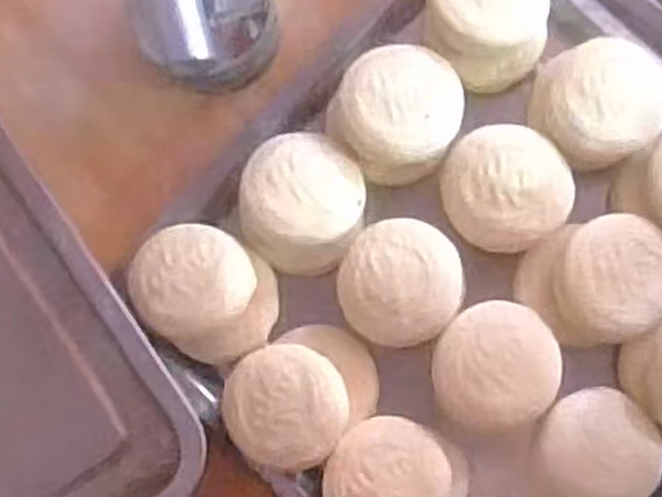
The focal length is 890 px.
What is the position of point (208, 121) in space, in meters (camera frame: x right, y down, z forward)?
(-0.071, -0.075, 0.557)

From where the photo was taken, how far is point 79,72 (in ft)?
1.86

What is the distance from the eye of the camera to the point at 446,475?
475 millimetres

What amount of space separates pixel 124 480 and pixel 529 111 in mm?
322

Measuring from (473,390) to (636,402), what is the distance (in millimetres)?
94

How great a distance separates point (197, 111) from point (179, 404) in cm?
17.8

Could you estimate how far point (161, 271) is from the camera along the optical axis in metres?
0.51

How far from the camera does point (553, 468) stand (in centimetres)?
47.2

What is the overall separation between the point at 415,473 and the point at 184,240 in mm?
180

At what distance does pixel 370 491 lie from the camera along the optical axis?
47.9 cm

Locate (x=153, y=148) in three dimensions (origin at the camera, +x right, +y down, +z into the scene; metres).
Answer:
(-0.102, -0.058, 0.553)

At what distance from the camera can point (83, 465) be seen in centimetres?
54.0

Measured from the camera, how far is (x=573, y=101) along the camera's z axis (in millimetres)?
492

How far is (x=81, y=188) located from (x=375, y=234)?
0.17 metres

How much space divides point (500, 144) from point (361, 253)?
99 millimetres

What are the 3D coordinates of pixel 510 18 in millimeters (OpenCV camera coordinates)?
(104, -130, 508)

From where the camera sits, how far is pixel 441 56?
20.32 inches

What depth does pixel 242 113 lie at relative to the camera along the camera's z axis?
55.5 centimetres

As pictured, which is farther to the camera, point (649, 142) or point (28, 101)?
point (28, 101)
